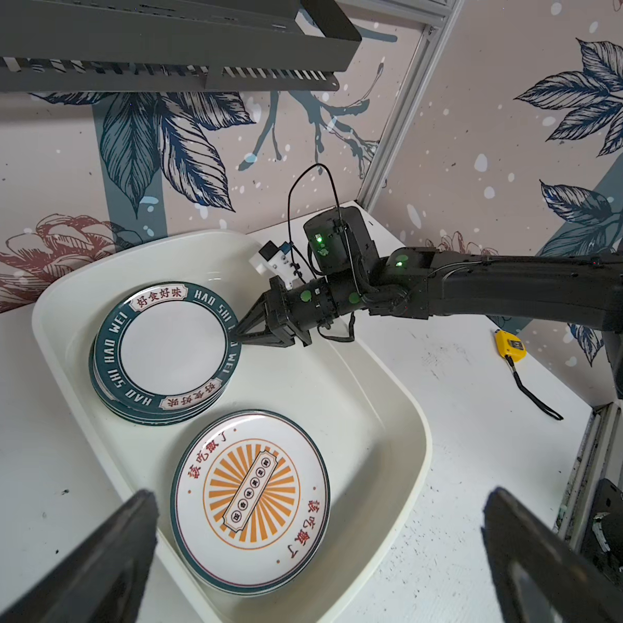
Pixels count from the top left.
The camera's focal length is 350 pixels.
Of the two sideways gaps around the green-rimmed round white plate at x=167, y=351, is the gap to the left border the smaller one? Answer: yes
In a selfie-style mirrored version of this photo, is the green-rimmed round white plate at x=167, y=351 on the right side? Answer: yes
